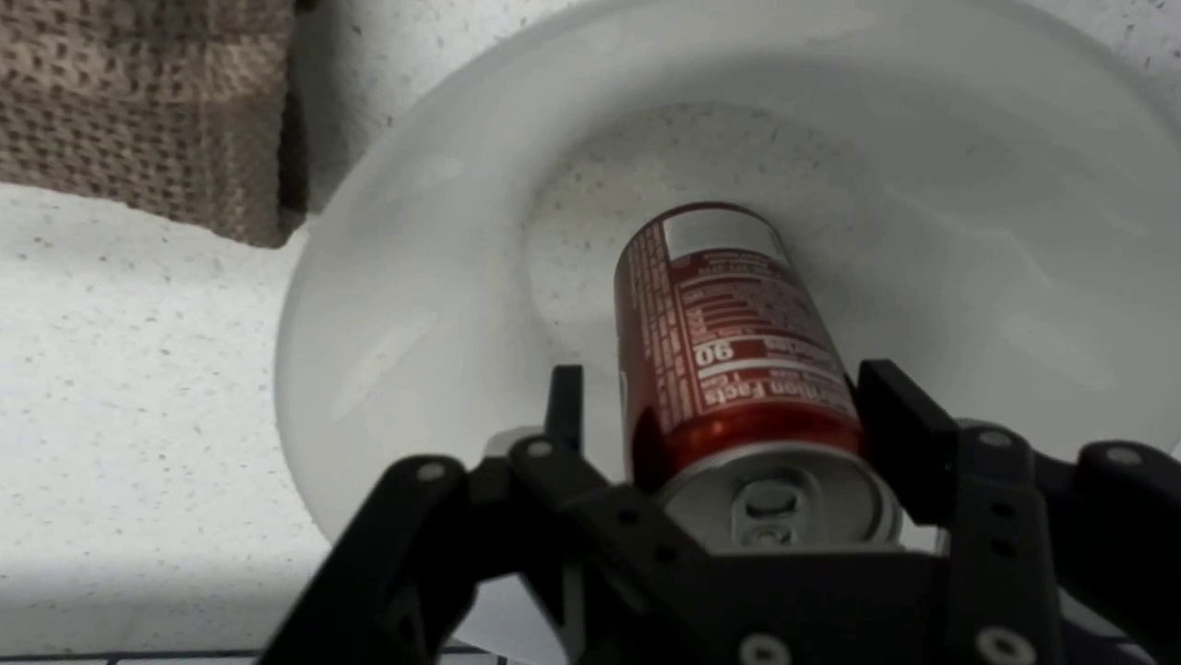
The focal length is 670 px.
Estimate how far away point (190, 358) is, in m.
0.24
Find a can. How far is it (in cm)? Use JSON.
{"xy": [740, 414], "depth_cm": 13.4}
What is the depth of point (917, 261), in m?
0.22
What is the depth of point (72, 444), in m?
0.27
